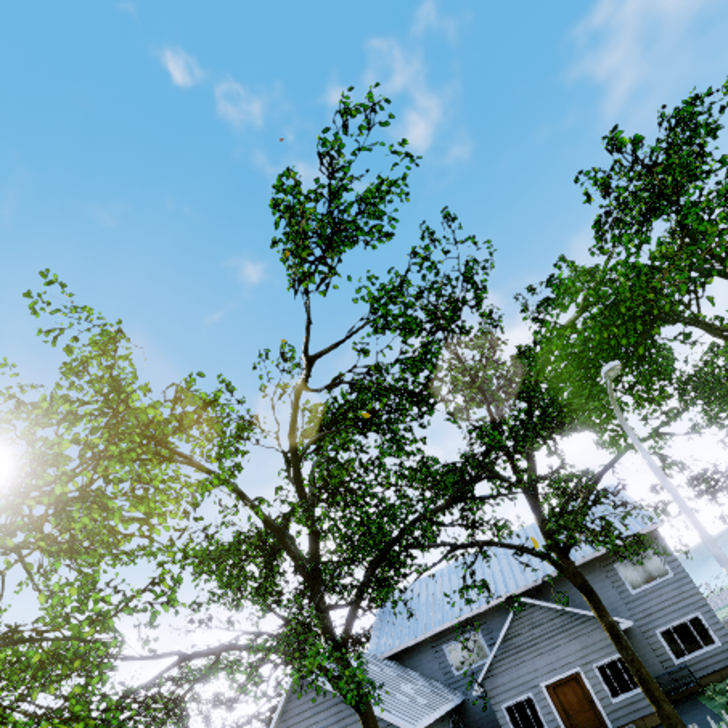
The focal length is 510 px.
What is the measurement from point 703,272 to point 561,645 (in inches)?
594

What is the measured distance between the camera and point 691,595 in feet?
70.6

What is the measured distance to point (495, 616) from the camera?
78.6 feet

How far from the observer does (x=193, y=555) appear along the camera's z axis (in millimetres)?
16080

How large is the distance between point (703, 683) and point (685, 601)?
314 cm

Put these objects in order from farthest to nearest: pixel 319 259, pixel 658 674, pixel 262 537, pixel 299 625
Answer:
pixel 658 674 → pixel 262 537 → pixel 299 625 → pixel 319 259

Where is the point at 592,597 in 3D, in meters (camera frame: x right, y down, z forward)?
(7.50, 7.68, 16.27)

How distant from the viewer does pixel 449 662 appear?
2383 centimetres

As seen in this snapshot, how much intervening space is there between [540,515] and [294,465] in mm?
9124

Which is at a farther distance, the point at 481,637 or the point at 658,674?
the point at 481,637

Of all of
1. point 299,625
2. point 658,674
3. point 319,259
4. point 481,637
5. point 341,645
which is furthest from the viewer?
point 481,637

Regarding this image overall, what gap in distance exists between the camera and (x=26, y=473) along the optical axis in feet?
21.7

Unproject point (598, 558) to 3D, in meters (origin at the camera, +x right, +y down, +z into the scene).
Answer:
(11.04, 9.18, 23.42)

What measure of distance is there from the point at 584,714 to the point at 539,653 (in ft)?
8.25

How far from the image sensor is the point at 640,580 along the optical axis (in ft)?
73.6

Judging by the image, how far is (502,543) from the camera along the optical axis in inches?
647

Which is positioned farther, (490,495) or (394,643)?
(394,643)

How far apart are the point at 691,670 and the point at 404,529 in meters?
16.1

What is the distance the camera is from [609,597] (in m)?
22.6

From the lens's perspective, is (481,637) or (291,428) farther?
(481,637)

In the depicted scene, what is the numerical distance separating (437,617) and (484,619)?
92.8 inches

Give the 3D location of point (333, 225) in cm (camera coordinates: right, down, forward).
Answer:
(-59, -267, 1032)

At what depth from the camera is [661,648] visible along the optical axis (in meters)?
21.1
